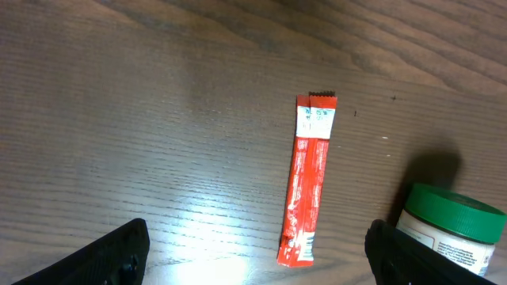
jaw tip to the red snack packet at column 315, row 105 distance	14 centimetres
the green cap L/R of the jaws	Right
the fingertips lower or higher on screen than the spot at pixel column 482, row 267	Higher
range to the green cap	20 centimetres
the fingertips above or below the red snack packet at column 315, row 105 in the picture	Below
